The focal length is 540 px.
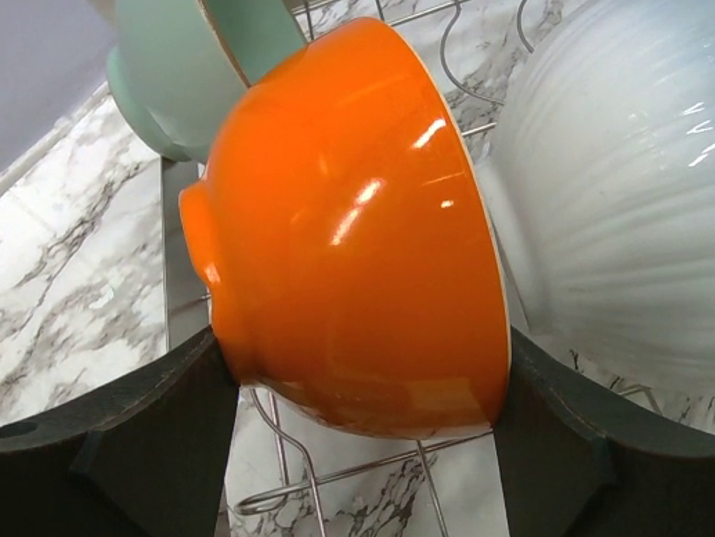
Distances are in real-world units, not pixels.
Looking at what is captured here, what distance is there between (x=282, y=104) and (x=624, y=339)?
9.3 cm

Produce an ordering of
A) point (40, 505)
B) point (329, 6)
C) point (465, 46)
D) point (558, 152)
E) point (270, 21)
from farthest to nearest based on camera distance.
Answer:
point (329, 6)
point (465, 46)
point (270, 21)
point (558, 152)
point (40, 505)

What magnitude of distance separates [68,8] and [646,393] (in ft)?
1.37

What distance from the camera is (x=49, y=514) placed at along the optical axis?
0.212 feet

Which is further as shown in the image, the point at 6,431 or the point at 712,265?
the point at 712,265

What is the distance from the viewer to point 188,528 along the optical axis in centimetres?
10.7

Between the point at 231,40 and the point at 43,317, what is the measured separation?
7.53 inches

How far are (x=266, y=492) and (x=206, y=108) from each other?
0.16 m

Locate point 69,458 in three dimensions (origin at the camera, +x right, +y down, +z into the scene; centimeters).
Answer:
(-3.6, 2.4, 6.9)

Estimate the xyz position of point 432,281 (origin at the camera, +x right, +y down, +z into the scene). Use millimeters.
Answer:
(14, 2, 103)

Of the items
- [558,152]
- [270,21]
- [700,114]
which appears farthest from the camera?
[270,21]

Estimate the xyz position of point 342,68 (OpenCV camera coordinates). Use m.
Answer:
(-0.003, -0.041, 0.112)

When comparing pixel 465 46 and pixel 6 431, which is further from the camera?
pixel 465 46

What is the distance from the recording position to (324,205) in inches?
4.12

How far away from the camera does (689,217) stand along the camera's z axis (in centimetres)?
10.2

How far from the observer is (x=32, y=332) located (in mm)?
313

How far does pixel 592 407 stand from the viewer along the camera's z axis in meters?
0.08

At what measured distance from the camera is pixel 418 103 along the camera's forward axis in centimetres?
10.3

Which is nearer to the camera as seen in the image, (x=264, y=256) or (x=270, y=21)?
(x=264, y=256)

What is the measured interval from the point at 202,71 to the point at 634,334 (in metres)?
0.15

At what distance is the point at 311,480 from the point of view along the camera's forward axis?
0.23 m

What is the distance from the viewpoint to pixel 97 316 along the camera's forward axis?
306 millimetres
